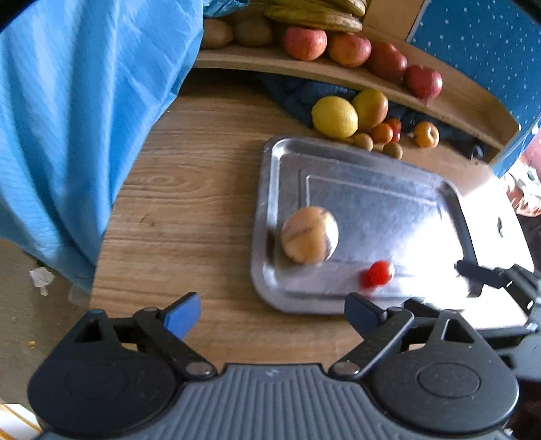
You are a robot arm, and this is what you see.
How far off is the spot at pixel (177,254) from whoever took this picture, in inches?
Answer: It's 8.3 in away.
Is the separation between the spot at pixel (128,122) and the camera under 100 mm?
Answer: No
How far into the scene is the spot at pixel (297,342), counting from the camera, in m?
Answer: Somewhere near 0.194 m.
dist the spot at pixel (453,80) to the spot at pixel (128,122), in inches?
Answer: Approximately 22.3 in.
